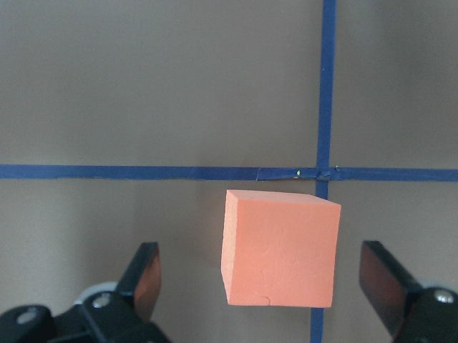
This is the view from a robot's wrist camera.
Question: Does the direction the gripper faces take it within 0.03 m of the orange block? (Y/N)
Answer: Y

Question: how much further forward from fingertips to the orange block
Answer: I'd say 0.032 m.

